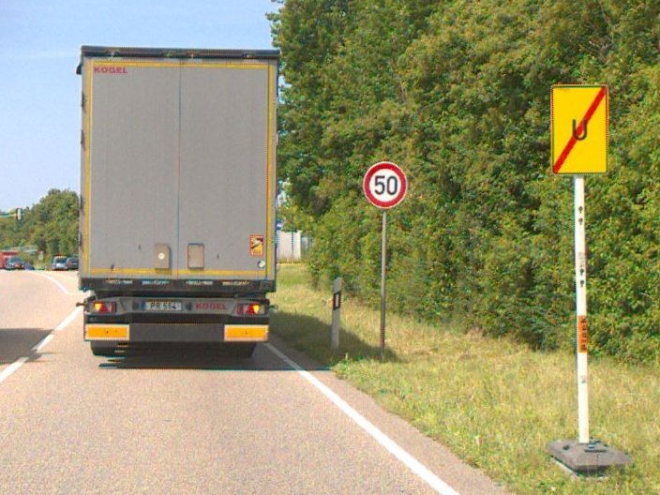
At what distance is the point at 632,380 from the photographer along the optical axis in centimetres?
1516

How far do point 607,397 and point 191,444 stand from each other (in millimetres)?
4326

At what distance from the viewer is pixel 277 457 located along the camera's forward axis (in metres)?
11.2

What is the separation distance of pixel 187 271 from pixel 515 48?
20.8 feet

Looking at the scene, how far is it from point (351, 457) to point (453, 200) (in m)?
16.0

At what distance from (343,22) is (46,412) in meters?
37.3

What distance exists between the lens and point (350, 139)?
41.1 metres

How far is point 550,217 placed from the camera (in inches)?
821

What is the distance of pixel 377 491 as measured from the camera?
9744 mm

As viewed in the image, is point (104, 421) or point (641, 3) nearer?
point (104, 421)

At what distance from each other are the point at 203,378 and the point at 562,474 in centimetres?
795

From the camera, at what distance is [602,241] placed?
1856cm

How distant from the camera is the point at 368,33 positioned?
4120 cm

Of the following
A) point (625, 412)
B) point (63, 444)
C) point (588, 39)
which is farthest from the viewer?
point (588, 39)

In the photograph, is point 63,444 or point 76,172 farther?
point 76,172

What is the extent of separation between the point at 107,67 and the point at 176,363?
3.97 meters

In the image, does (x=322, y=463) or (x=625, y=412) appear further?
(x=625, y=412)

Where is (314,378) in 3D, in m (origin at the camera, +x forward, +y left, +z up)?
(18.11, 0.18, -1.49)

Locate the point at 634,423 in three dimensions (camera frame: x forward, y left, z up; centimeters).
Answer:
(1245, -244, -135)

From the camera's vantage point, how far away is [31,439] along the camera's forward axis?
12203 millimetres

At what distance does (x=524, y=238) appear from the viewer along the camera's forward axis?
71.3 feet

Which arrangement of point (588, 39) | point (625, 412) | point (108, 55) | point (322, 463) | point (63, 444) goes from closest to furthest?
1. point (322, 463)
2. point (63, 444)
3. point (625, 412)
4. point (108, 55)
5. point (588, 39)

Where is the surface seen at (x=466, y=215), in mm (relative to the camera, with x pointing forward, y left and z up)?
(25991, -2298, 523)
